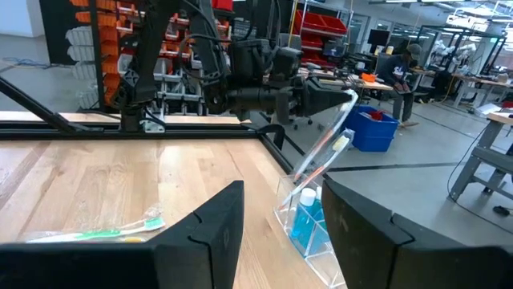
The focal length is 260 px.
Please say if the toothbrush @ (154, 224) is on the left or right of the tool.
left
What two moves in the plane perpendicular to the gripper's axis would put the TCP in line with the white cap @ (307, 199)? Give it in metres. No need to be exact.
right 0.07 and down 0.17
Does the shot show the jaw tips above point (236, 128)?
no
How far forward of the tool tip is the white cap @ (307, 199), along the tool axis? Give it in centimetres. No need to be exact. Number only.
26
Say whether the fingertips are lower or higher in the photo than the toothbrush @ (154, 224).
higher
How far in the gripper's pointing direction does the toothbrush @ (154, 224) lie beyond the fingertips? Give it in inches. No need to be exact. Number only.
10
